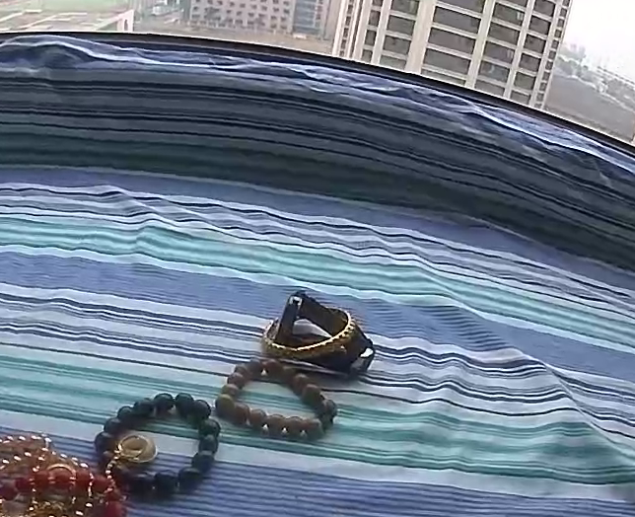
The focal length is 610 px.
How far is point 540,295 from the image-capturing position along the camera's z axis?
1.980 ft

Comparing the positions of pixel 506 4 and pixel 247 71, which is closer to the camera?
pixel 247 71

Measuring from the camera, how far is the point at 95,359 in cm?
38.0

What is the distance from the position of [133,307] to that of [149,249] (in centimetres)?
8.9

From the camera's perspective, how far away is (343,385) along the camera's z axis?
0.41 m

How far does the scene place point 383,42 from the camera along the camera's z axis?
821 mm

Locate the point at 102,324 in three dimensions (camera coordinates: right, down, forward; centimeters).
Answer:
(-15.4, 4.4, 41.4)

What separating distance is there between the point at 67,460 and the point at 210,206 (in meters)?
0.36

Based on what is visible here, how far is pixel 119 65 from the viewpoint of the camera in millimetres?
654

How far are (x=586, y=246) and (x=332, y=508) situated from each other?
22.49 inches

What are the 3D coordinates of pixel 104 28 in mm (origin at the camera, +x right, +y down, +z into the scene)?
(-284, -344, 788)

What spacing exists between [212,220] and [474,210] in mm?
322

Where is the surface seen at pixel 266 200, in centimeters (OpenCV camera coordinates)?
(-5.3, -6.3, 65.5)

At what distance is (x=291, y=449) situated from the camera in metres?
0.35

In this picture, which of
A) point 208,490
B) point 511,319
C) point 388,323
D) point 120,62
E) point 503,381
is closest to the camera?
point 208,490

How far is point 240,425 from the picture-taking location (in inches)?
13.93

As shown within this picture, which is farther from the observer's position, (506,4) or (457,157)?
(506,4)

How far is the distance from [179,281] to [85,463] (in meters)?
0.20

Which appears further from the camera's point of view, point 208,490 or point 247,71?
point 247,71

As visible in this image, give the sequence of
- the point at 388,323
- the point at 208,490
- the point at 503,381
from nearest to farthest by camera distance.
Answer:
the point at 208,490 → the point at 503,381 → the point at 388,323

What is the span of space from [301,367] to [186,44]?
51.3cm

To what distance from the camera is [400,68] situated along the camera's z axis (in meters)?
0.84

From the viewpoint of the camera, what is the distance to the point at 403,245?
624mm
